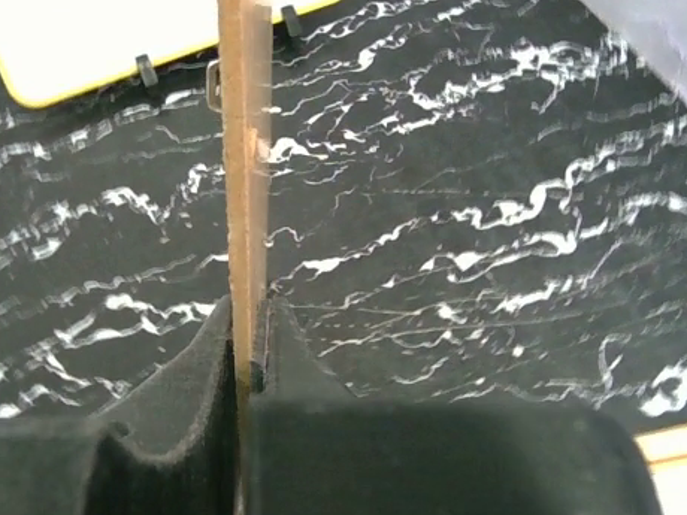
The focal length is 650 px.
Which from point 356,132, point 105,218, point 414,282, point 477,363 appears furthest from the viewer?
point 356,132

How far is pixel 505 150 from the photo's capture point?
565mm

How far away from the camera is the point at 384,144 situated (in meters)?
0.573

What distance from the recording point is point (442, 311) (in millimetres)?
484

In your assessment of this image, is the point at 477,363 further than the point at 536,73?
No

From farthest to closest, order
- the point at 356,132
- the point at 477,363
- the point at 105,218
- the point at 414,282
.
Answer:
the point at 356,132 > the point at 105,218 > the point at 414,282 > the point at 477,363

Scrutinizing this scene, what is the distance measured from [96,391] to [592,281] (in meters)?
0.370

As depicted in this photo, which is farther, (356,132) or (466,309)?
(356,132)

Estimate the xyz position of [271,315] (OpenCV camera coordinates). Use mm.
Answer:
(-15, 11, 128)

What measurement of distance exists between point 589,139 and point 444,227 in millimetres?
158

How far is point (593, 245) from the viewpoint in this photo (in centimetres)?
51.1

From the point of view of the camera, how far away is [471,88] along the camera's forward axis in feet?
1.987

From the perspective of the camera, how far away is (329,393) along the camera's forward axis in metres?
0.088

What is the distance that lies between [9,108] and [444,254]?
0.449 m

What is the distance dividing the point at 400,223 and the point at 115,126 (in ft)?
0.946

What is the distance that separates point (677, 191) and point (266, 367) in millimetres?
523

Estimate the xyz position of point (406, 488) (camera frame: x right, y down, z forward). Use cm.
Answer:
(0.3, 1.1, 3.2)

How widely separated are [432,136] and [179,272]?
24.9cm

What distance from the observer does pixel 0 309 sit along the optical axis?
49.2 cm

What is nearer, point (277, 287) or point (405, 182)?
point (277, 287)

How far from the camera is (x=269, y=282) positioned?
50.0cm

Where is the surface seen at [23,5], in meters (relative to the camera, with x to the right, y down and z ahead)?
(-0.292, -0.230, 0.556)

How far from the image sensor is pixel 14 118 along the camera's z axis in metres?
0.606
